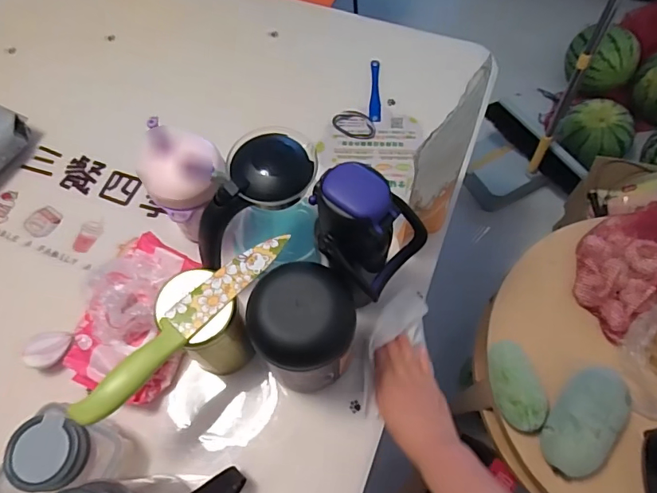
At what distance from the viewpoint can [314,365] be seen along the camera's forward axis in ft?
1.457

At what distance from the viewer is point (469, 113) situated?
0.519 metres

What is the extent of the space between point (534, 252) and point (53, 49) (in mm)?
945

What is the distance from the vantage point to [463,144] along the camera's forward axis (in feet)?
1.833

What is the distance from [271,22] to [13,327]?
0.644 m

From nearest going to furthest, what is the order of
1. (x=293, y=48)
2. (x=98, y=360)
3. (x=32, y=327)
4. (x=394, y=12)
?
1. (x=98, y=360)
2. (x=32, y=327)
3. (x=293, y=48)
4. (x=394, y=12)

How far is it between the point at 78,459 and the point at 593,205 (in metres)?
1.237

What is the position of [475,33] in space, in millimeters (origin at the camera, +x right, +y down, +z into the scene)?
(615, -887, 2036)

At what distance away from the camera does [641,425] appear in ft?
2.635

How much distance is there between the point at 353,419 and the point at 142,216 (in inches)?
16.07

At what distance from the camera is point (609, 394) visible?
73.9 cm

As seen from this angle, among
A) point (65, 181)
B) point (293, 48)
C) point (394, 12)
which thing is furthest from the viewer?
point (394, 12)

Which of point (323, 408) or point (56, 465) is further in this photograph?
point (323, 408)

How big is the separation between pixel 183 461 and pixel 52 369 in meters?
0.201

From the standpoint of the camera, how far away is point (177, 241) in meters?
0.673

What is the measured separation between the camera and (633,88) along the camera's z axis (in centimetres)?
151.4

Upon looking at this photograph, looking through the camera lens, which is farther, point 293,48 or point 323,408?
point 293,48

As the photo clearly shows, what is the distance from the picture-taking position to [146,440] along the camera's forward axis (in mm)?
554

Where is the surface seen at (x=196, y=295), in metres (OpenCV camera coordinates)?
(-0.132, 0.050, 0.480)

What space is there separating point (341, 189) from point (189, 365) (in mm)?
311

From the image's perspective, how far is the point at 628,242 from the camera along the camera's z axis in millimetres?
880

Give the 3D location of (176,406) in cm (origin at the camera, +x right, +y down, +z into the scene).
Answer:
(-18.3, 19.2, 57.4)

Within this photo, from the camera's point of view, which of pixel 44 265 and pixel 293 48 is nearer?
pixel 44 265
